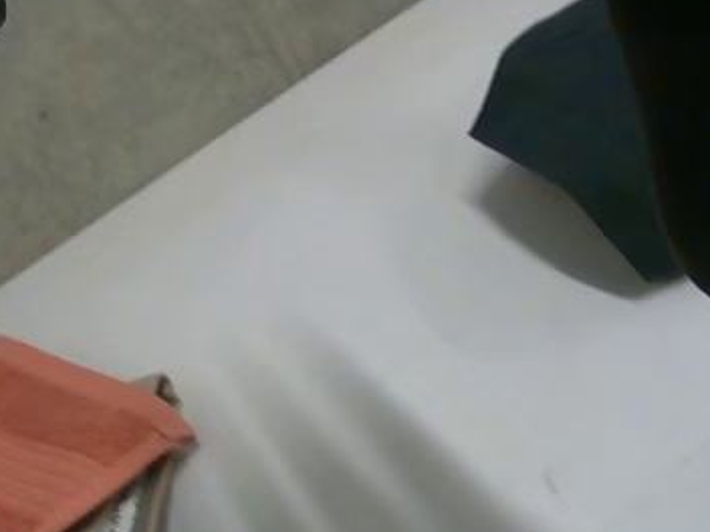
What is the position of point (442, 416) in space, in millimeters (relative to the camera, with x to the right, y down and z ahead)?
(30, 51, 281)

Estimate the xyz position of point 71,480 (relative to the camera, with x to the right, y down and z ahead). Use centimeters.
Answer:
(-10.9, 8.3, 30.2)

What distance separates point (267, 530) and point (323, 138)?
33.7cm

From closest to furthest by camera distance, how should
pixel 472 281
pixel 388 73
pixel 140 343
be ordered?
pixel 472 281, pixel 140 343, pixel 388 73

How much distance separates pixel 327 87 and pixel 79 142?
21.5 cm

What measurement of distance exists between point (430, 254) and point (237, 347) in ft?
0.334

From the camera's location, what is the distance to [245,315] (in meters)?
0.399

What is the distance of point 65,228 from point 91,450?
1.288 feet

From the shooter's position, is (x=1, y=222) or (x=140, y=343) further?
(x=1, y=222)

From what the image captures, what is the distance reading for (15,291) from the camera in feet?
2.046

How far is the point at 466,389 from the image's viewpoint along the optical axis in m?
0.285

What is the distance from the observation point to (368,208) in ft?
1.415

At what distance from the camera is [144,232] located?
1.914ft

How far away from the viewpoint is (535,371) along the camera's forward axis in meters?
0.277

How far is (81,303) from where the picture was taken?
0.527 meters

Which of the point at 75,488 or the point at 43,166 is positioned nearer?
the point at 75,488

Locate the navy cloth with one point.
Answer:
(563,123)

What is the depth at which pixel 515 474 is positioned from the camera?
249mm
